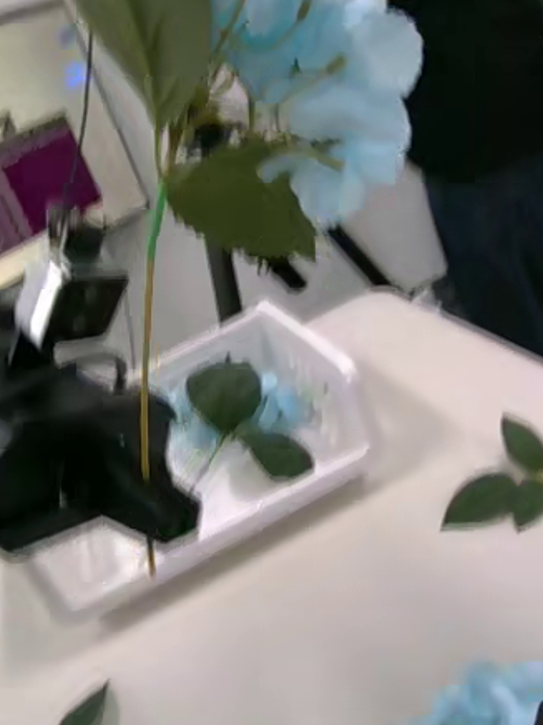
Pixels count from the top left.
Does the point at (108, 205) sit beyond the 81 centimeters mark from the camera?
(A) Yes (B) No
A
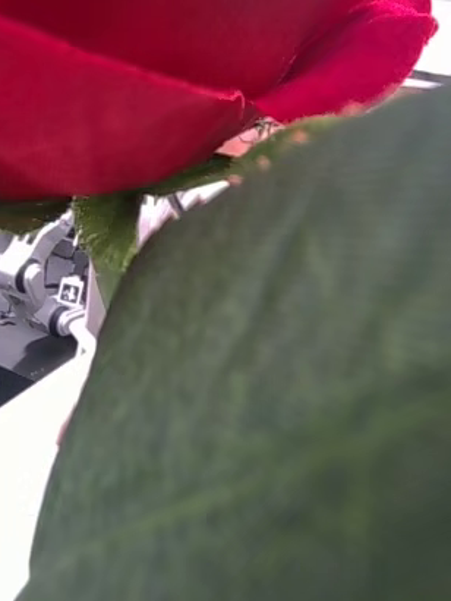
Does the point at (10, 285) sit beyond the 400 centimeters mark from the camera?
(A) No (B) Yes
A
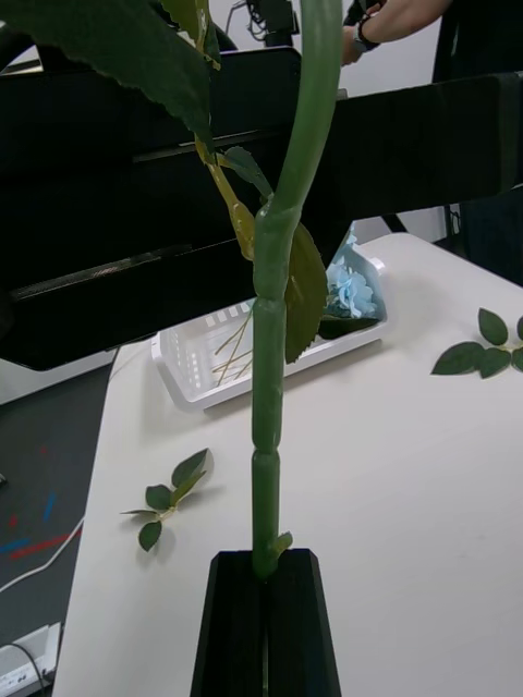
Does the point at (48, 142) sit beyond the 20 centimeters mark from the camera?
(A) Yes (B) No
B
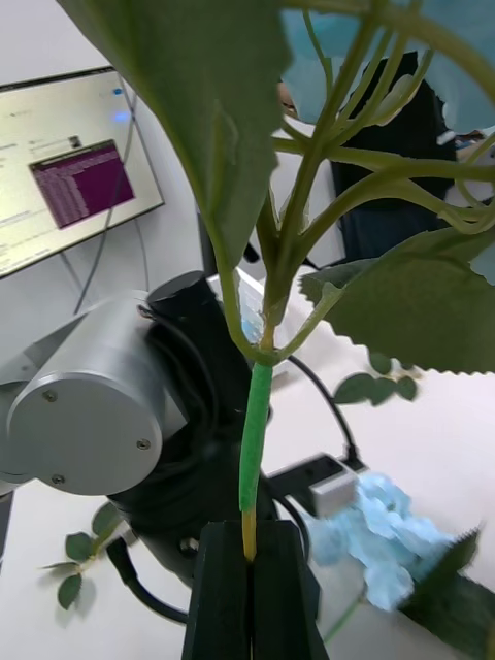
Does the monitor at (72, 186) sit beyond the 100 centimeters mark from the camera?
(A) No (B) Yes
B
